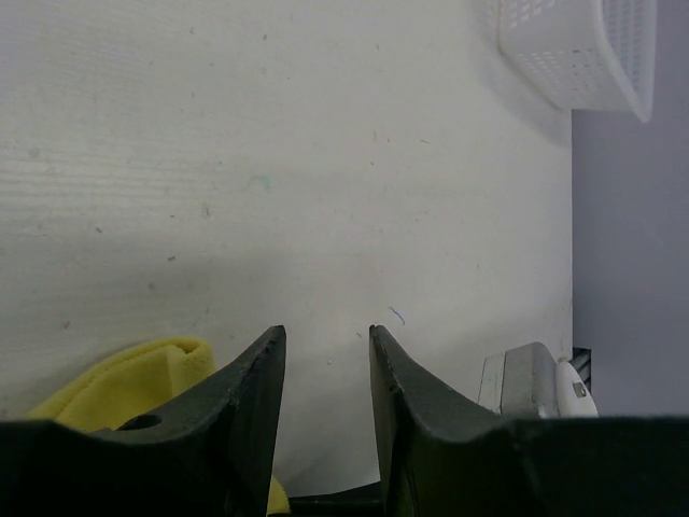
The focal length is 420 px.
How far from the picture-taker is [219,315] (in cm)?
21.5

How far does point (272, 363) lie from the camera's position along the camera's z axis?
0.114m

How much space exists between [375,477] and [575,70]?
1.419 ft

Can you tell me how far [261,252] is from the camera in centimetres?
23.2

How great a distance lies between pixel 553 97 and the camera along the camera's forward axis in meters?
0.533

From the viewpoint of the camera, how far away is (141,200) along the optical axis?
186 millimetres

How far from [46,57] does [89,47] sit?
0.017 m

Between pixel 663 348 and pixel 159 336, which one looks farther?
pixel 663 348

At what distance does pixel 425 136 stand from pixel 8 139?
27.5 cm

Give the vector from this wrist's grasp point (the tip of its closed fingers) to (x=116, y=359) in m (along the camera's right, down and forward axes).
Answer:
(-0.091, 0.017, 0.028)

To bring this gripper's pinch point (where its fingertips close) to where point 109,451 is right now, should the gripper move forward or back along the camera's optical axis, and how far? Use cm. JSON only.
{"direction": "back", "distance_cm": 10.7}

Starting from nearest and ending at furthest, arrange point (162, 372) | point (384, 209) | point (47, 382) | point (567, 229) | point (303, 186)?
point (47, 382) < point (162, 372) < point (303, 186) < point (384, 209) < point (567, 229)

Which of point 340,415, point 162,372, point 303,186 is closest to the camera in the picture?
point 162,372

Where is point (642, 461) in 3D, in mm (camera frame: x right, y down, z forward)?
(22, 15, 32)

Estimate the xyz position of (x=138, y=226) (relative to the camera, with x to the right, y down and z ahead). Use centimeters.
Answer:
(-9.5, -1.6, 18.5)

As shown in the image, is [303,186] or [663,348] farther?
[663,348]

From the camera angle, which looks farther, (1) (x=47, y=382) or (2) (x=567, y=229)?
(2) (x=567, y=229)

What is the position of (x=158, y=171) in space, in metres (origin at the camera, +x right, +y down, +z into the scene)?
(-0.089, -0.041, 0.192)

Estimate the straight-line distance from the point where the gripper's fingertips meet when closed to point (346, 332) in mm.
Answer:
136

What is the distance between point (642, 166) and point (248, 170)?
627 mm

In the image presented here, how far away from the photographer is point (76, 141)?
0.168 meters

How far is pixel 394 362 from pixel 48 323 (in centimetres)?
14.1

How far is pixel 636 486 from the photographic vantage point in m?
0.031

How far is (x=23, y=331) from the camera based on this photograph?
6.15 inches

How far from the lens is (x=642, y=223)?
620 millimetres

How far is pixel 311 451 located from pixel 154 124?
0.206 m

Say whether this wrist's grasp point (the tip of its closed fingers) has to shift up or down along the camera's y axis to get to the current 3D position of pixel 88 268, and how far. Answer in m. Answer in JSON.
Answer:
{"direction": "up", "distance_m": 0.022}
